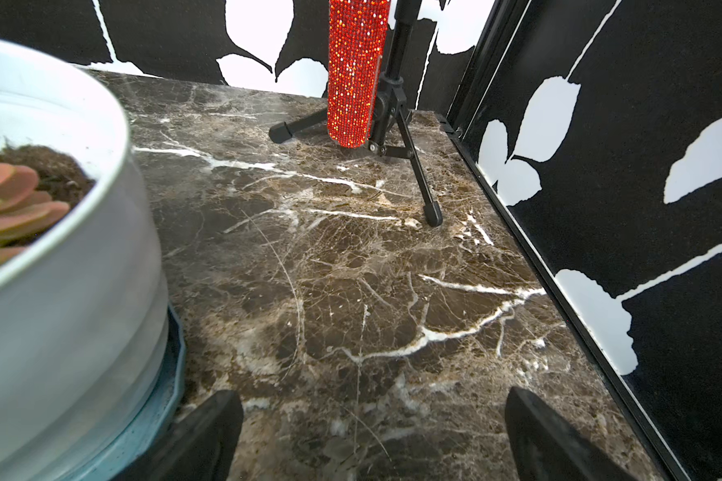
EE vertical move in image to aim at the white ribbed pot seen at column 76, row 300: Up
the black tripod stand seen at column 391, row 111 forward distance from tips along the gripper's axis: 21.8 cm
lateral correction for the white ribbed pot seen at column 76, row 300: Left
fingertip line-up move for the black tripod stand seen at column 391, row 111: 1.8 cm right / 7.6 cm up
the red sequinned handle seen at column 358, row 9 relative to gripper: 0.8 cm left / 13.2 cm up / 14.2 cm forward
